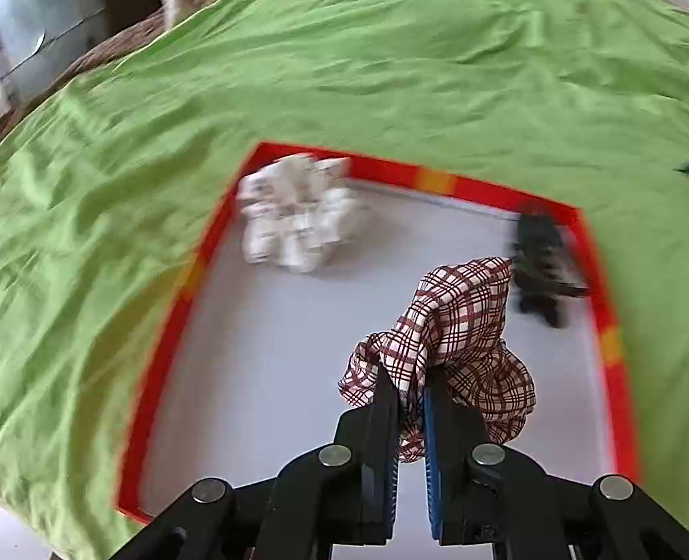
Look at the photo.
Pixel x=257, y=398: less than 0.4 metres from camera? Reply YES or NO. YES.
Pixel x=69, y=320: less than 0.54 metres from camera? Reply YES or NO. YES.
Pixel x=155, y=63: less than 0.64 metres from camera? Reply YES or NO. YES.
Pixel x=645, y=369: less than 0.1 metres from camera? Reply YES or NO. NO.
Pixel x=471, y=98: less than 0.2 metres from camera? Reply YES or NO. NO.
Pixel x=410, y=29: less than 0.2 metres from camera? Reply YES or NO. NO.
